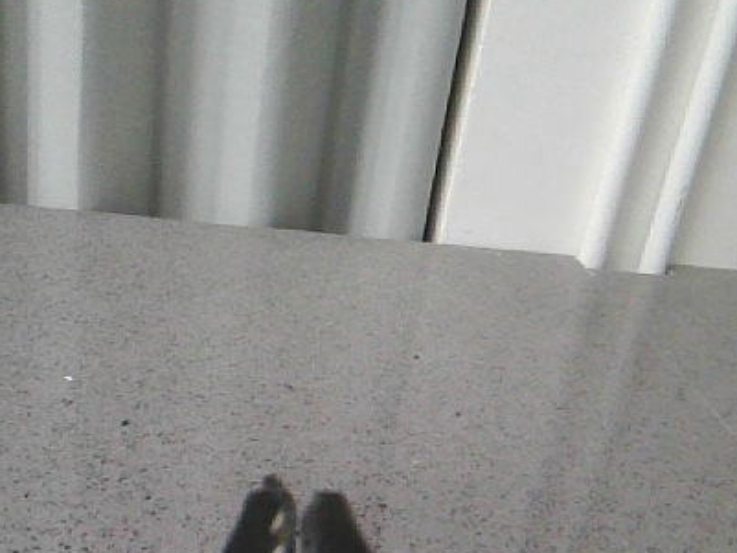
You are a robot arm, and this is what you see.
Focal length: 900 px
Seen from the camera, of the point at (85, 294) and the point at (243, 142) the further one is the point at (243, 142).
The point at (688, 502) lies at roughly 43.2 cm from the camera.
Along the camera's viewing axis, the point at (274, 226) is 70.7 cm out.
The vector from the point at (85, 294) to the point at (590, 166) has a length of 39.5 cm.
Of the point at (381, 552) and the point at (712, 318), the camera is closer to the point at (381, 552).
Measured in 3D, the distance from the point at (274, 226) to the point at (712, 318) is 32.6 cm.
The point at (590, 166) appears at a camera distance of 71.0 cm.
